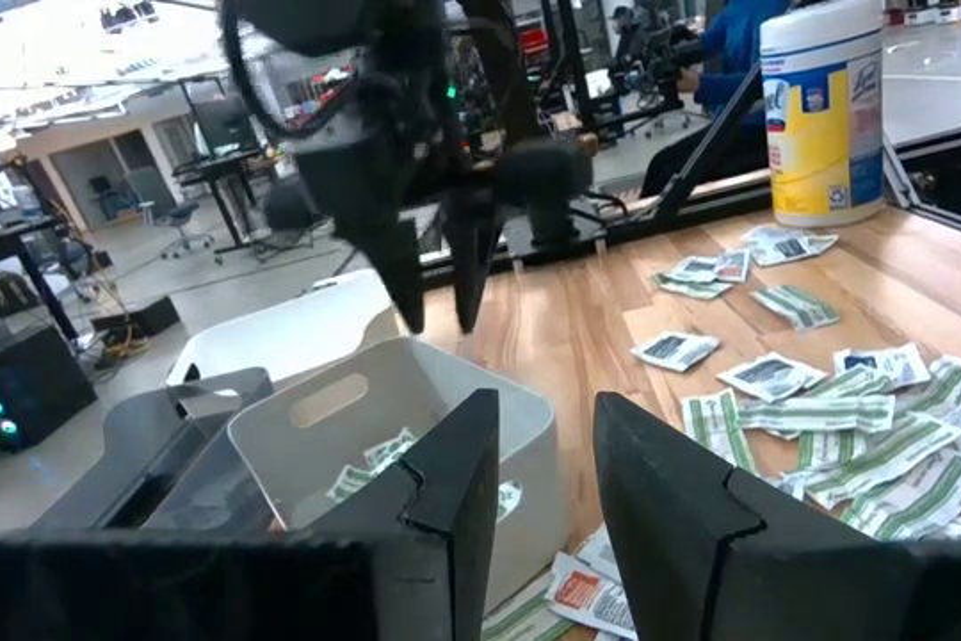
Sorting by position in the frame with the highest in the image listed first, which of the white packet at column 673, row 349 or the orange label at column 579, row 590 comes first?
Answer:
The white packet
Do you agree or disagree: the gripper isn't to the left of the white packet at column 673, row 349 in the wrist camera image.
Answer:
Disagree
Sliding a ruler held flat across the picture from its bottom edge upward, which of the orange label at column 579, row 590 or the white packet at column 673, row 349 does the ruler reach first?
Answer:
The orange label
